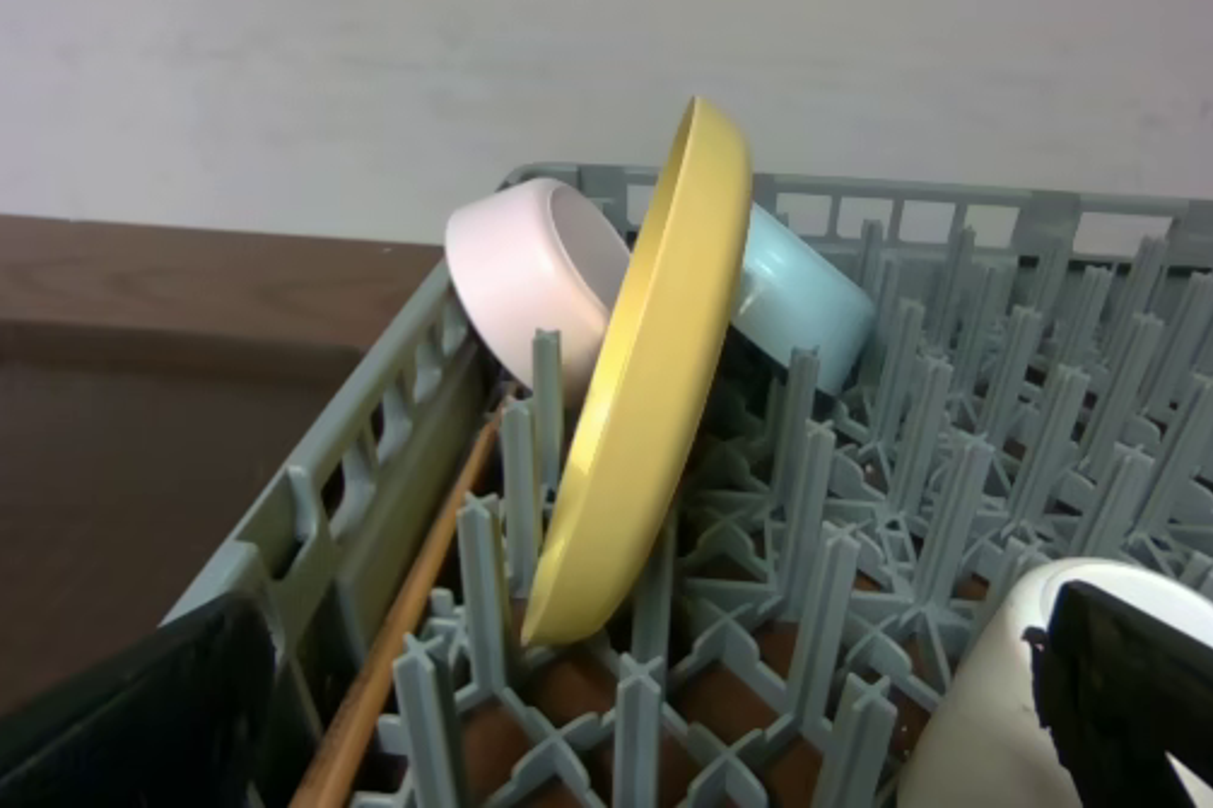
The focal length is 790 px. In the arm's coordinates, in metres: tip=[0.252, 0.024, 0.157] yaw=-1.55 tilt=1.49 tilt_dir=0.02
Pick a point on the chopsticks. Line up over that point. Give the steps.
Chopsticks: at (413, 601)
Going straight down, the gripper lands: below the picture
Offset right in the picture ≈ -0.084 m
Offset up in the picture ≈ 0.143 m
Picture right, in the arm's axes = (cos(yaw), sin(yaw)) = (cos(-1.55), sin(-1.55)) = (0.021, -1.000)
Picture up, in the arm's axes = (-sin(yaw), cos(yaw)) = (1.000, 0.021)
Move = offset right * picture right + offset up * picture up = -0.084 * (0.021, -1.000) + 0.143 * (1.000, 0.021) = (0.141, 0.087) m
New position = tip + move = (0.252, 0.024) + (0.141, 0.087) = (0.393, 0.111) m
Length of the move = sqrt(0.141^2 + 0.087^2) = 0.166 m
Lined up already (within 0.02 m)? 0.166 >= 0.02, so no
